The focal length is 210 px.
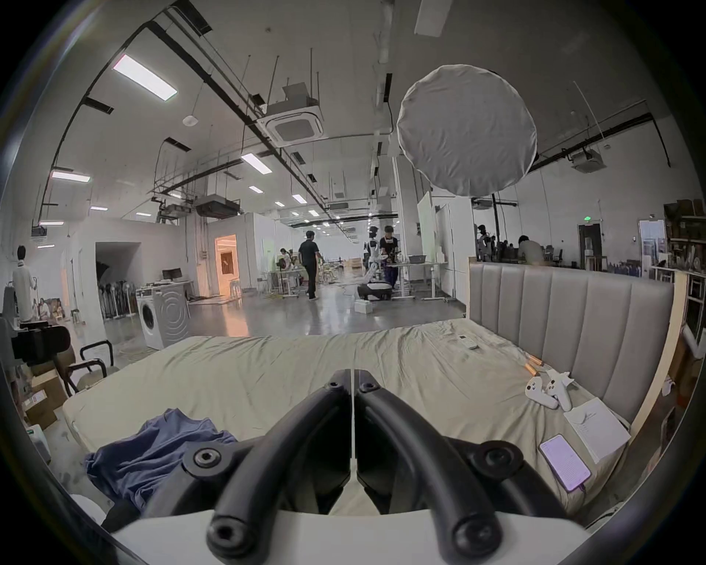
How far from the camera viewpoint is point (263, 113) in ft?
13.00

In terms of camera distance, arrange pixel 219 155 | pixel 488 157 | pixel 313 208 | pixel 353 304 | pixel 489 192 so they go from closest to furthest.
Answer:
pixel 488 157 < pixel 489 192 < pixel 353 304 < pixel 219 155 < pixel 313 208

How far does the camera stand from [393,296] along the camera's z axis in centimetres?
444.0

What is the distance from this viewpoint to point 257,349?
100.6 centimetres

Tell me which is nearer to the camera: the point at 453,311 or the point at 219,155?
the point at 453,311

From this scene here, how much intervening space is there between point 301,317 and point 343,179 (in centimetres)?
655.7

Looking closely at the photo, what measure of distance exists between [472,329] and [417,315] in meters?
2.03

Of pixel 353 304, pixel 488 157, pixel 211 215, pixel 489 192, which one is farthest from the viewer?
pixel 211 215

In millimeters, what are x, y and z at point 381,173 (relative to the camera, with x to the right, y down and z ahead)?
(1044, -4097, 7114)

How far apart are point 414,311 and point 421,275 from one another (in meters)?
2.52

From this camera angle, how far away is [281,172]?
6664mm

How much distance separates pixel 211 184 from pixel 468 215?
8307 millimetres

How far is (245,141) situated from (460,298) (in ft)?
22.46

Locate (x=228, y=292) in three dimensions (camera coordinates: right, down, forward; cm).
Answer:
(-461.7, 36.9, 681.6)

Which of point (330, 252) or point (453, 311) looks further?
point (330, 252)

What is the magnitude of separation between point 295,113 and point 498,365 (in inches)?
147.12

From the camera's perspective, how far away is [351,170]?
784.9 centimetres

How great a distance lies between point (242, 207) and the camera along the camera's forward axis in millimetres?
7269

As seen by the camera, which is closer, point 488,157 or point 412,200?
point 488,157

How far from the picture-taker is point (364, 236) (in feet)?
25.09

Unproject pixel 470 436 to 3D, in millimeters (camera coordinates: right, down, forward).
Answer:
(277, 362, 353)

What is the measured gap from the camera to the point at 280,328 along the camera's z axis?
300.3 centimetres

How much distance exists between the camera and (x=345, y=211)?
784.0 cm
